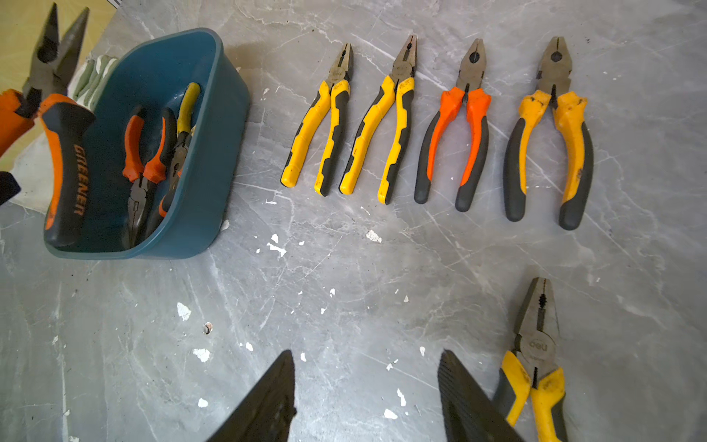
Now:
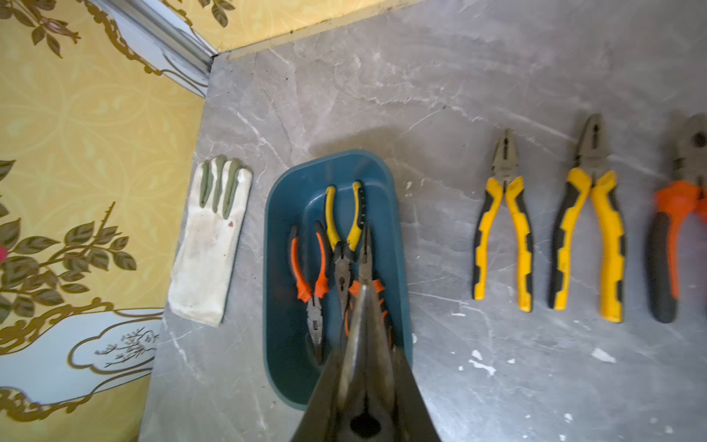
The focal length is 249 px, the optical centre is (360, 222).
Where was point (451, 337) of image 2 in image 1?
[258, 223]
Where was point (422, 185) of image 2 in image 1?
[276, 91]
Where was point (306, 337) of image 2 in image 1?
[126, 221]
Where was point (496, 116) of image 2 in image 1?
[349, 40]
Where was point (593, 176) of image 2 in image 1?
[397, 82]
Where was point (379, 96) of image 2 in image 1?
[265, 18]
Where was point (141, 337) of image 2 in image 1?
out of view
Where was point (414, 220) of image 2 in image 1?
[260, 120]
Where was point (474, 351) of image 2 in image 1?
[273, 235]
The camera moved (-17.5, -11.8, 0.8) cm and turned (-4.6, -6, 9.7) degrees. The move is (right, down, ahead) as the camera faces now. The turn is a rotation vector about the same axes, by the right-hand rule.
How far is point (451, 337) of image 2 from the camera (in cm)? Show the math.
Match in image 1: (258, 223)
Lens distortion: small, but non-square pixels can throw off triangulation
Depth by eye ≈ 26.2 cm
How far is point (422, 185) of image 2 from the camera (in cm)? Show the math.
Match in image 1: (276, 91)
Lens distortion: small, but non-square pixels can throw off triangulation
Depth by eye ≈ 30.1 cm
